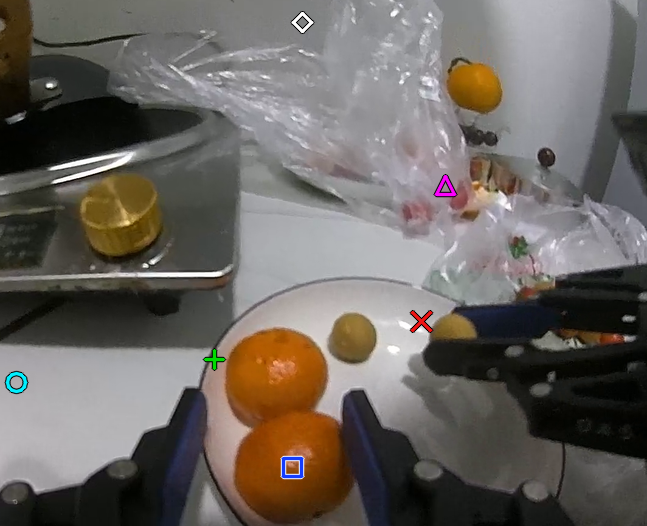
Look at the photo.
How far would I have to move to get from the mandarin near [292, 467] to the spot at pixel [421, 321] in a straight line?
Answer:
roughly 5.8 inches
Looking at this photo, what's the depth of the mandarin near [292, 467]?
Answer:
Roughly 3.7 inches from the viewpoint.
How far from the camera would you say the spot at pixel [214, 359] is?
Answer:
I'd say 6.2 inches.
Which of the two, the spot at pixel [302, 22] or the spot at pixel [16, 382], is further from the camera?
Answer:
The spot at pixel [302, 22] is the more distant one.
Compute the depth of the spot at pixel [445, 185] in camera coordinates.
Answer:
Somewhere near 15.0 inches.
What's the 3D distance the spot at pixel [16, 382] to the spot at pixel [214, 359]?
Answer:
Somewhere around 5.1 inches.
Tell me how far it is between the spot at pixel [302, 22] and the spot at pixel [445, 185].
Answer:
It comes to 14.9 inches.
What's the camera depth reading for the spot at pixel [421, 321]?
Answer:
8.7 inches, roughly.
